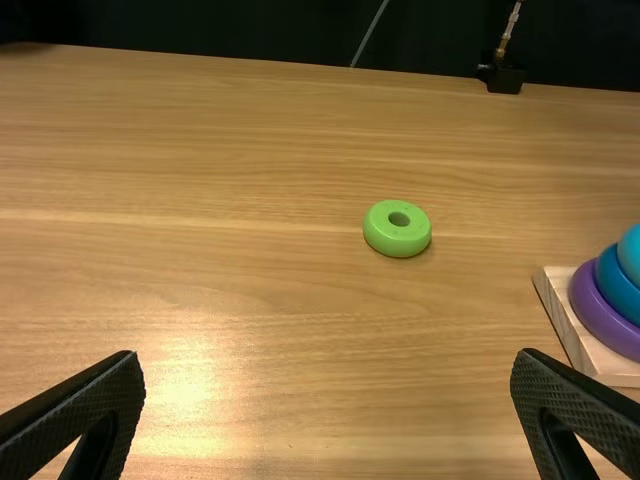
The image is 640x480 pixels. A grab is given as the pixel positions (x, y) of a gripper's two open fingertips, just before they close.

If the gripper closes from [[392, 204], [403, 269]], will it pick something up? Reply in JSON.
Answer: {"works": true}

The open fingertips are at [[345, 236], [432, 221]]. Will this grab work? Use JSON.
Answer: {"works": true}

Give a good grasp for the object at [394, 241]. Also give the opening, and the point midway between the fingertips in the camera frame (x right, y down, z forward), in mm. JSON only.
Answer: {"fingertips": [[350, 221], [441, 247]], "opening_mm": 74, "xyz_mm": [56, -3, 308]}

